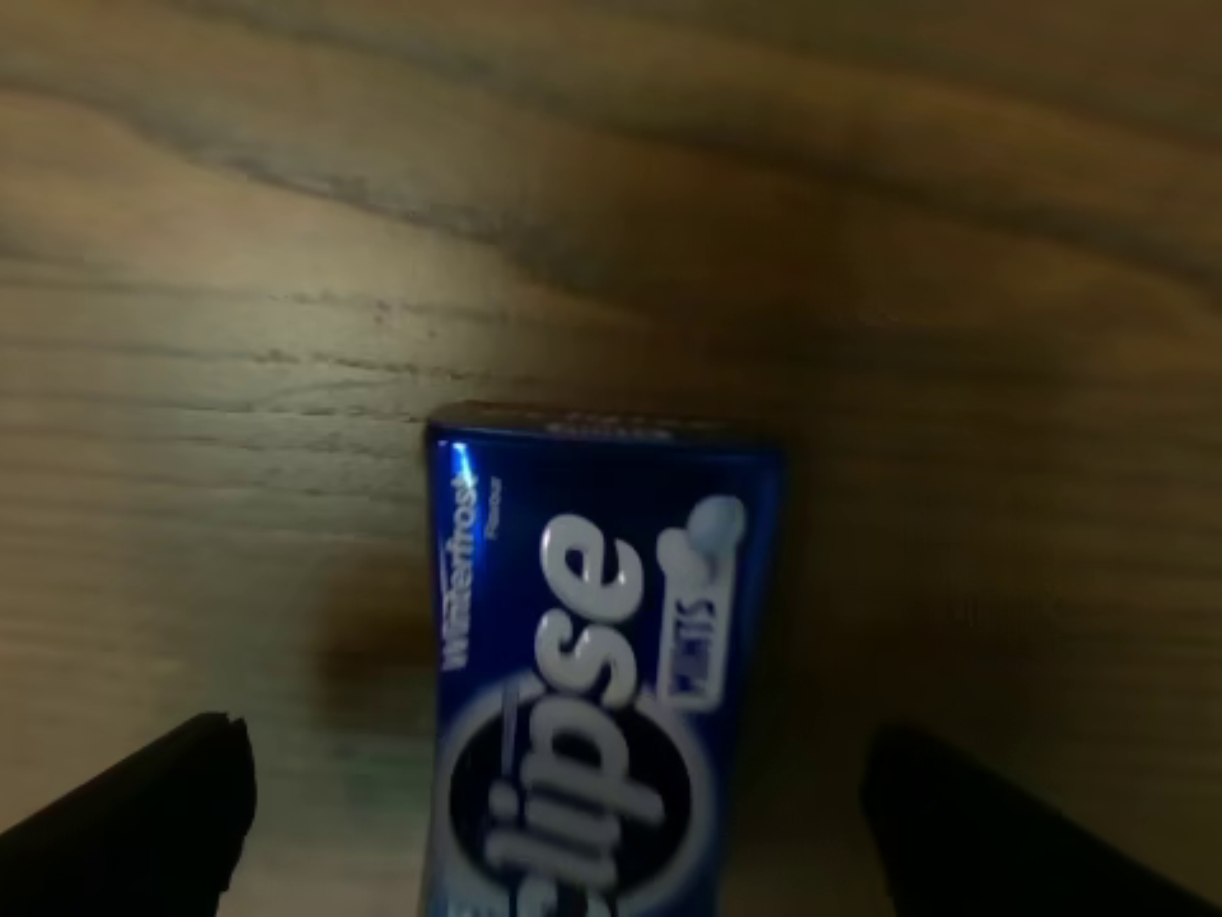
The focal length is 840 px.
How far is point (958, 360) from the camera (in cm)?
10.8
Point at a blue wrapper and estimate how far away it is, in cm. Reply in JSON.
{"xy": [604, 513], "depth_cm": 8.9}
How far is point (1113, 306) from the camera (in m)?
0.107
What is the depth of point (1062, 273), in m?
0.106
